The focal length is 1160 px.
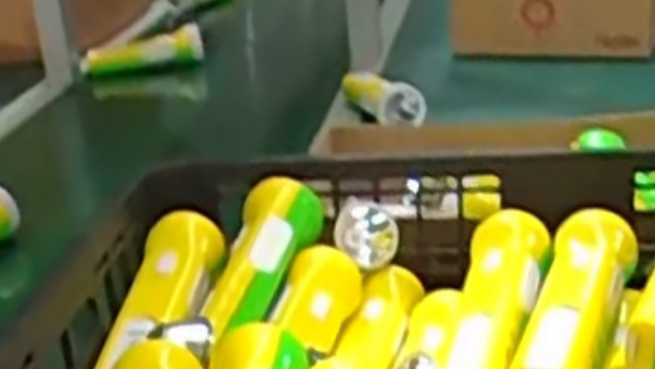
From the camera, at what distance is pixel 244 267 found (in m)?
0.72

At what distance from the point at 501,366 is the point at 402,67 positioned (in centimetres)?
107.6

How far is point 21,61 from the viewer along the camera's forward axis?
1875 millimetres

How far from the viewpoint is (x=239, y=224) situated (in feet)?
2.60

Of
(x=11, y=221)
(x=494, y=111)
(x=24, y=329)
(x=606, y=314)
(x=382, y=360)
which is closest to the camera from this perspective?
(x=24, y=329)

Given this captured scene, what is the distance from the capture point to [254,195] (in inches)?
30.84

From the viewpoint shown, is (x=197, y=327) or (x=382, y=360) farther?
(x=382, y=360)

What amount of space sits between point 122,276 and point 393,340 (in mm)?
184

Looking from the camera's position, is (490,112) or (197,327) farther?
(490,112)

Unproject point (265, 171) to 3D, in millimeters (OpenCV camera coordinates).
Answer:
(-43, -9, 795)

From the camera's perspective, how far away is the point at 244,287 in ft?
2.31

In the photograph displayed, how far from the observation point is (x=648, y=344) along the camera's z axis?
593 mm

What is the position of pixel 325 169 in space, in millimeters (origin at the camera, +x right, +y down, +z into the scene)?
(-1, -10, 793)

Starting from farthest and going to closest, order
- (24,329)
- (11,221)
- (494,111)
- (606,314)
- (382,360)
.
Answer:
1. (494,111)
2. (11,221)
3. (382,360)
4. (606,314)
5. (24,329)

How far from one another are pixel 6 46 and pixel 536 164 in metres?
1.28

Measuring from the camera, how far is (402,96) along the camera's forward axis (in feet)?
4.37

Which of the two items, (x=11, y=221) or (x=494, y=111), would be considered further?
(x=494, y=111)

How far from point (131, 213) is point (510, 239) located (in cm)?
24.7

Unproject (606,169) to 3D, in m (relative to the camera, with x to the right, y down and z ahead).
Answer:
(0.184, -0.010, 0.767)

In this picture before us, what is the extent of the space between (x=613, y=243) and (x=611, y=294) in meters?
0.04

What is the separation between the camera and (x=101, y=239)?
2.318 ft

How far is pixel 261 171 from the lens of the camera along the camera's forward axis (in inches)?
31.24

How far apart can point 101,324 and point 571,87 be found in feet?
2.85
